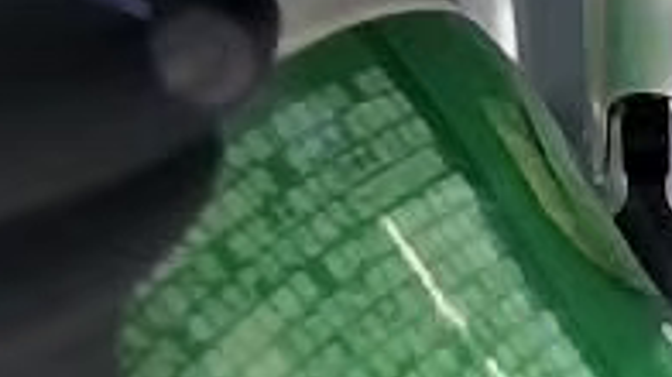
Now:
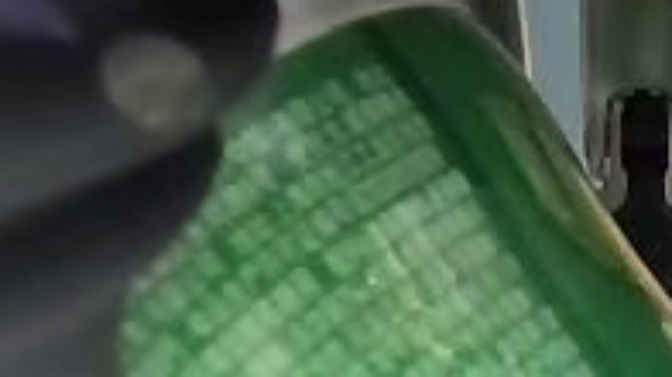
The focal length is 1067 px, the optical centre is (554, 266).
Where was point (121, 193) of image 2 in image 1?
on the gripper
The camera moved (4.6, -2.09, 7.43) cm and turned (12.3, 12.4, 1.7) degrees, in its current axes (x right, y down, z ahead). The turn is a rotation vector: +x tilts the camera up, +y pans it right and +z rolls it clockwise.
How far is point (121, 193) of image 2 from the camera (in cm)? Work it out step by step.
Same point in image 1: it moves with the camera, so can't triangulate
Depth by eye ≈ 6.5 cm
